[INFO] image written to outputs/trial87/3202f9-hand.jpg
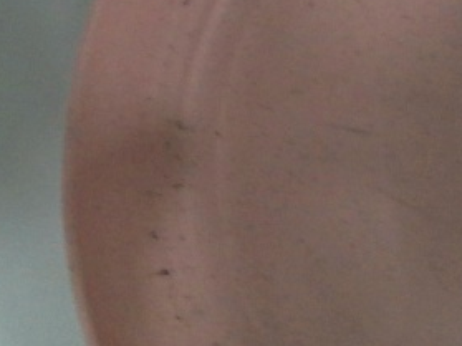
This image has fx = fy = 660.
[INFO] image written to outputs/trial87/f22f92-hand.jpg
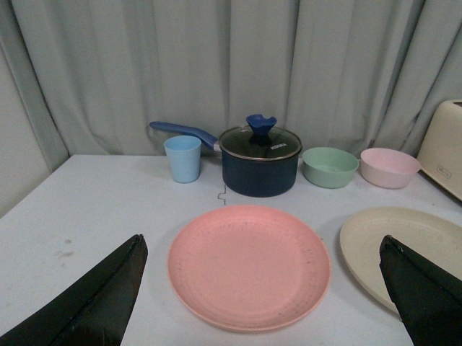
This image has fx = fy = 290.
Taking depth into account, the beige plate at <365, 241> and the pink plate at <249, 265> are 0.188 m apart.
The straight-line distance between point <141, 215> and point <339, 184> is 0.402 m.
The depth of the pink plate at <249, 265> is 0.432 m.
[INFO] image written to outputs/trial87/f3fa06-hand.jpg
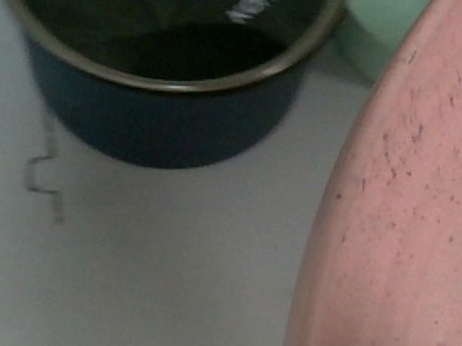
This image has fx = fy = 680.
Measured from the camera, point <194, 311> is 0.341 m away.
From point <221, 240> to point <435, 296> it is 0.238 m.
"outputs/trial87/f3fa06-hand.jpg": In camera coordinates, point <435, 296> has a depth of 0.127 m.
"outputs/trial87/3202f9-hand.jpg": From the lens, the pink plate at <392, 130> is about 0.162 m away.
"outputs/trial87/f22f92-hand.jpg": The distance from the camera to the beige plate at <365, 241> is 0.454 m.
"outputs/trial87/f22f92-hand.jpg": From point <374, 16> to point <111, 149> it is 0.639 m.
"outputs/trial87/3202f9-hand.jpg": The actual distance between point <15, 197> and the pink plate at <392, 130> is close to 0.095 m.
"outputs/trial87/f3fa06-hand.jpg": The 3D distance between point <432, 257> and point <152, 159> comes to 0.247 m.
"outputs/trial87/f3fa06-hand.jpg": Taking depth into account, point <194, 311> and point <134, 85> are 0.121 m apart.
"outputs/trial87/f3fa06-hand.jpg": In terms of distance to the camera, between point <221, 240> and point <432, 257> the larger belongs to point <221, 240>.
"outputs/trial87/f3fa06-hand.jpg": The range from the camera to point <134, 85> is 0.291 m.
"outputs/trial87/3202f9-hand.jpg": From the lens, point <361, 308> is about 0.164 m away.
